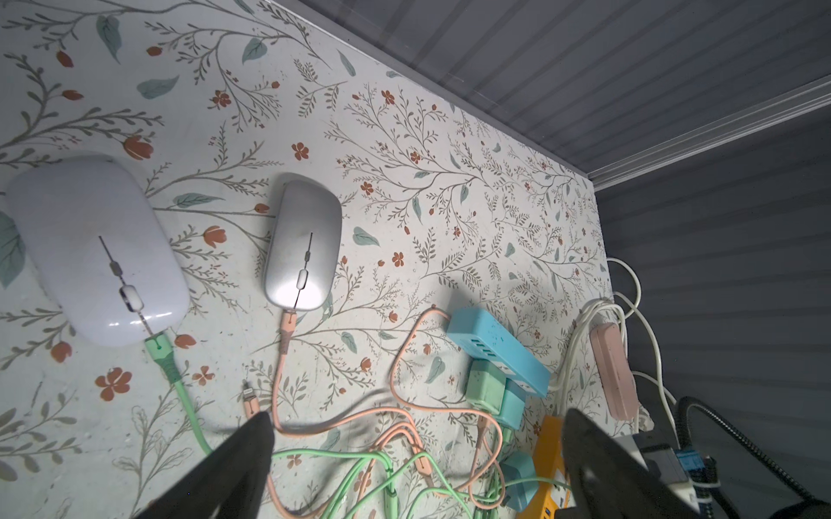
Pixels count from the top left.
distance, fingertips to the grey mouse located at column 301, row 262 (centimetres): 17.9
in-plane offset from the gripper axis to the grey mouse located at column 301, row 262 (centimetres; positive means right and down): [-9.4, 2.3]
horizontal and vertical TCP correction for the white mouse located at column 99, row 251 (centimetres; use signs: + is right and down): [-18.5, -1.5]
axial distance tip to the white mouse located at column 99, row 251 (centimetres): 9.2
